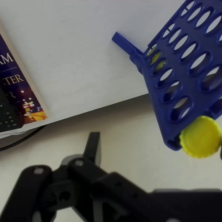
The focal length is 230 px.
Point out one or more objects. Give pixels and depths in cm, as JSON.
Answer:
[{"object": "yellow disc", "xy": [201, 136], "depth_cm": 16.2}, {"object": "blue plastic rack", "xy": [199, 100], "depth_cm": 17.0}]

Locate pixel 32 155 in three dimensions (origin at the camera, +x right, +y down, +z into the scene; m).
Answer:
(-0.163, 0.092, 0.476)

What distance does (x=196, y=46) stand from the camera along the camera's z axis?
0.223m

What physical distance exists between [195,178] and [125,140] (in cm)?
15.0

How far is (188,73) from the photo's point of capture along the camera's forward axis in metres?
0.203

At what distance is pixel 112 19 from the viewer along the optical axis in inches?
14.11

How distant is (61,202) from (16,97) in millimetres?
325

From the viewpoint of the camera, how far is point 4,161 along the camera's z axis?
48.3 centimetres

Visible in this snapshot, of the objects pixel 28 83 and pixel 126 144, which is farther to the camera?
pixel 126 144

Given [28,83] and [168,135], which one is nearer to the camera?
[168,135]

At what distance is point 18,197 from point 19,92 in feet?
1.090

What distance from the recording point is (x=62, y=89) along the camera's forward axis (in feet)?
1.384

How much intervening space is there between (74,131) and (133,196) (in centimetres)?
42.6

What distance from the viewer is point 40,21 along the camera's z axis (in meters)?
0.359

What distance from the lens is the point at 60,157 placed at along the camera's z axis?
0.444 metres

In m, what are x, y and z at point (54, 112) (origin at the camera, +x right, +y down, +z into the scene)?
(-0.111, 0.002, 0.448)

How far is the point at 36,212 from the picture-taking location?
0.085 m

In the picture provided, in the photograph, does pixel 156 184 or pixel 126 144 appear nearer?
pixel 156 184
